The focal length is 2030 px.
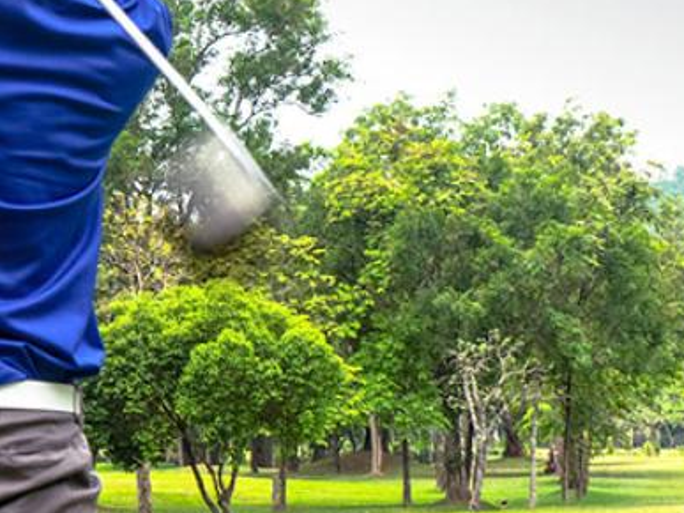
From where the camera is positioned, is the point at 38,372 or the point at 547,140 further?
the point at 547,140

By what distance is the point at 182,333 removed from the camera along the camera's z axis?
37.1 meters

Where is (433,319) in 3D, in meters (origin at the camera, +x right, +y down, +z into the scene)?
(2.34, 1.59, 51.49)

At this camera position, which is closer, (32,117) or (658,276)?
(32,117)

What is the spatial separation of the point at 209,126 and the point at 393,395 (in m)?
48.6

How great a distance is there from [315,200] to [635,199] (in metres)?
9.74

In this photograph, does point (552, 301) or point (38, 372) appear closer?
point (38, 372)

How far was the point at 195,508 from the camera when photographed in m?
53.3

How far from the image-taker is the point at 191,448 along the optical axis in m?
38.5

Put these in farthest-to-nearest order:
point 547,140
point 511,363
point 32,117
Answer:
point 547,140
point 511,363
point 32,117

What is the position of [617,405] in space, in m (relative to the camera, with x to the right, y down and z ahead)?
(7.75, 4.20, 56.98)

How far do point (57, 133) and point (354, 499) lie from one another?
186 ft

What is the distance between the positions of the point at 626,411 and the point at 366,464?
806 inches

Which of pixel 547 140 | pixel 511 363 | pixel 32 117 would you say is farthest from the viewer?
pixel 547 140

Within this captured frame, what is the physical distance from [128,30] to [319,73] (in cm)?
5284

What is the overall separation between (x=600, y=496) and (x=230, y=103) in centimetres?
1669

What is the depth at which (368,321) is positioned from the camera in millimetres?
53384

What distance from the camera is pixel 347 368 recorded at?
41.1 m

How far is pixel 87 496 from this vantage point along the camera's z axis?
2528 mm

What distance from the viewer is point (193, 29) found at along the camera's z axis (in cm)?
5369

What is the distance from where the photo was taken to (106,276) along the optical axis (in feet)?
160

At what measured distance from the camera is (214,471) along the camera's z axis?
3925 centimetres

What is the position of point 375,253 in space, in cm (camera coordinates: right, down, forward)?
(88, -7, 5272)
